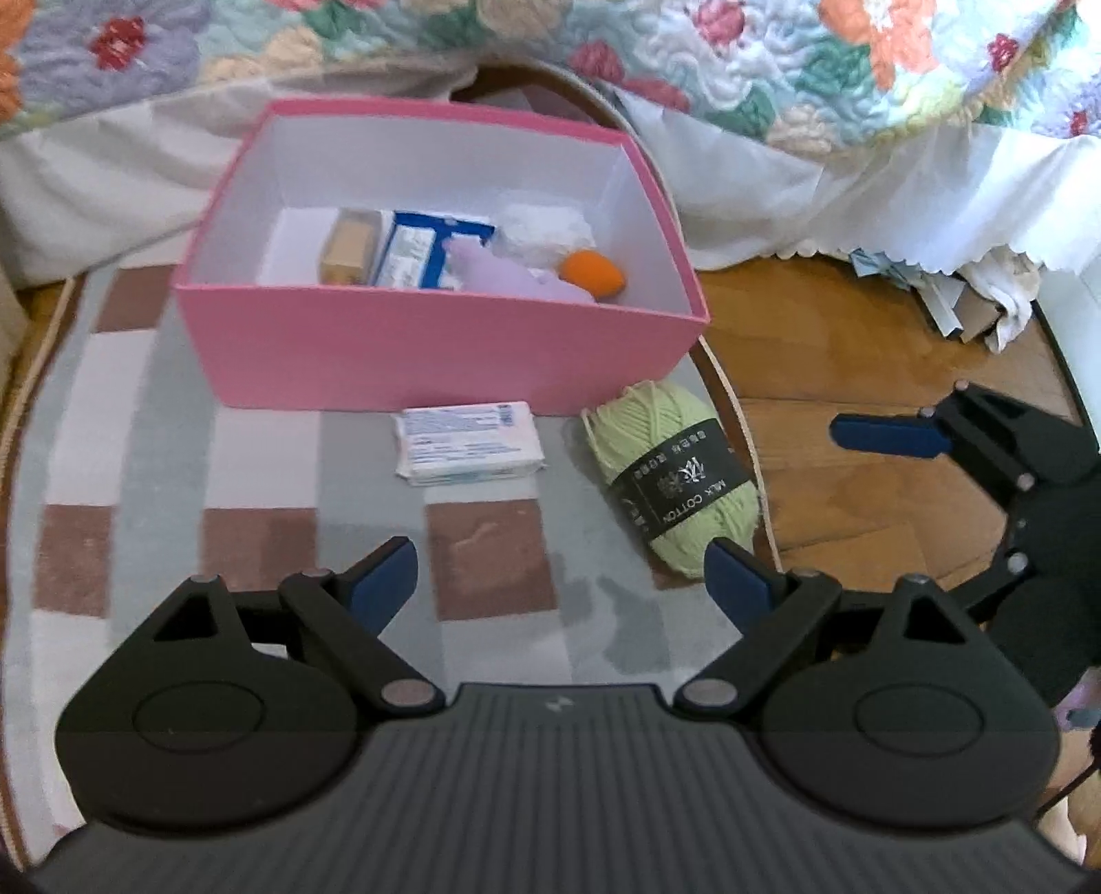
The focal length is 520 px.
1. To focus on the tissue pack instead of the white scalloped bed skirt, should a photographer set the lens farther or nearer?
a) farther b) nearer
b) nearer
2. Suppose the image is a map with north at the top. Is the tissue pack north of the white scalloped bed skirt?
a) yes b) no
b) no
3. Assuming the white scalloped bed skirt and the tissue pack were identical in real size, which would cover more pixels, the tissue pack or the white scalloped bed skirt?
a) the white scalloped bed skirt b) the tissue pack
b) the tissue pack
4. To bring the tissue pack into the middle of the view after focusing on the white scalloped bed skirt, should I tell the operator to pan right or left?
a) right b) left
b) left
5. Two claims: the tissue pack is to the left of the white scalloped bed skirt, or the tissue pack is to the right of the white scalloped bed skirt, from the camera's view. Which direction appears in the true claim: left or right?
a) right b) left
b) left
